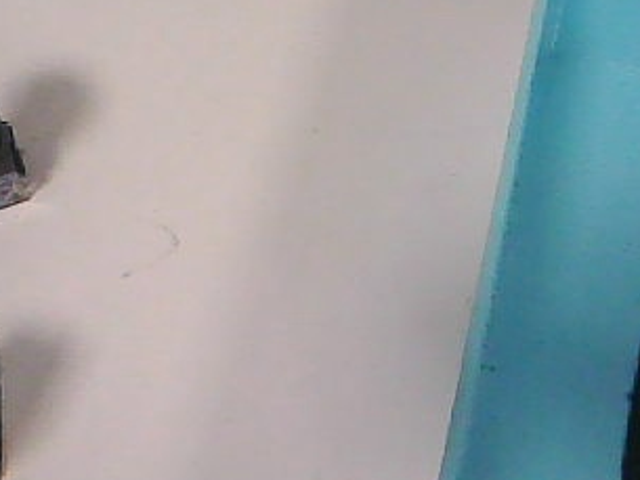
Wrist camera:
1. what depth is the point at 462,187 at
Approx. 43.6 centimeters
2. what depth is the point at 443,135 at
Approx. 44.6 centimeters
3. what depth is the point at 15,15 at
Approx. 47.3 centimeters
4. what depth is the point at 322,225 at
Approx. 42.9 centimeters
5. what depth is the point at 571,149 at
Approx. 43.7 centimeters
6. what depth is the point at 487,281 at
Approx. 30.8 centimeters
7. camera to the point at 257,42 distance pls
Approx. 46.8 centimeters
